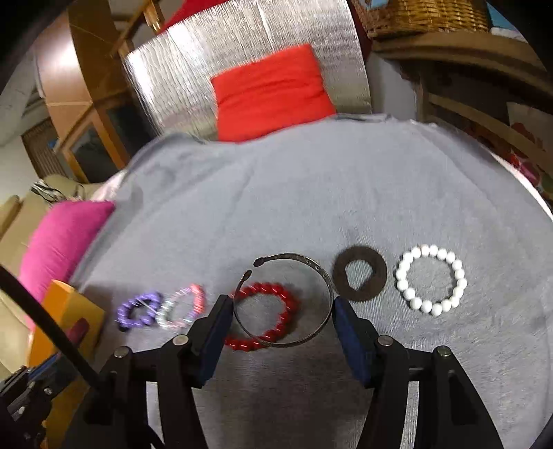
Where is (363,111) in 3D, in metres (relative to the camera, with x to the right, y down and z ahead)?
(0.345, -0.547, 0.714)

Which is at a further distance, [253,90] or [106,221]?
[253,90]

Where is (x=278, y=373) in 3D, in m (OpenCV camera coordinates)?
(-0.001, 0.088, 0.124)

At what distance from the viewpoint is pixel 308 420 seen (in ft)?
0.314

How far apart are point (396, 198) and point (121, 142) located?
1.049 metres

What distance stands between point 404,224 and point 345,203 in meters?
0.070

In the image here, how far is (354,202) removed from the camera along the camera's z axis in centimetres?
22.2

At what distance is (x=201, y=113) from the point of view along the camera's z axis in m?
0.782

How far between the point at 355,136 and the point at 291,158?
144 mm

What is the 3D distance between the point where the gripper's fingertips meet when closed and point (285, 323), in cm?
2.9

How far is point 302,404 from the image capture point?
105 millimetres

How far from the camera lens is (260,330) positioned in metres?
0.150

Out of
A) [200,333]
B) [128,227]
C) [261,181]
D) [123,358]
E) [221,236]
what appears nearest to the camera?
[123,358]

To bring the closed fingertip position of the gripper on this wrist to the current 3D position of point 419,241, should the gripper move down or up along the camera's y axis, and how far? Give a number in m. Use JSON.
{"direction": "up", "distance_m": 0.037}

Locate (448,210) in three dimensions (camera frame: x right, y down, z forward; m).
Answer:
(0.183, -0.034, 0.176)

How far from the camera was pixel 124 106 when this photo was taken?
0.650 m

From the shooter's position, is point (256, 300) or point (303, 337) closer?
point (303, 337)

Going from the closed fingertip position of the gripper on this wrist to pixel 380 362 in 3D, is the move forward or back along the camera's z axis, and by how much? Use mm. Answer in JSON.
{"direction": "back", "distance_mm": 64}

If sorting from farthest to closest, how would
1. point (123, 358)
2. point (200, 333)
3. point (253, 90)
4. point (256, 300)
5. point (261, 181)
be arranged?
point (253, 90)
point (261, 181)
point (256, 300)
point (200, 333)
point (123, 358)

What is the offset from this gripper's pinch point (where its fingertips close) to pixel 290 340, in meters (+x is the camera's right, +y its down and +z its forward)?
(0.006, 0.033, 0.009)

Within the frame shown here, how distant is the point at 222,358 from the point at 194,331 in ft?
0.245

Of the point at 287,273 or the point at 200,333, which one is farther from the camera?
the point at 287,273

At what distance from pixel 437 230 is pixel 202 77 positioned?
966 millimetres

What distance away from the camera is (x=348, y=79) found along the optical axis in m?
0.624

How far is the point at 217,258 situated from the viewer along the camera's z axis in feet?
0.718

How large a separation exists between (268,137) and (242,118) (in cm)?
20.3

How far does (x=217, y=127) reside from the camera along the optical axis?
656 millimetres
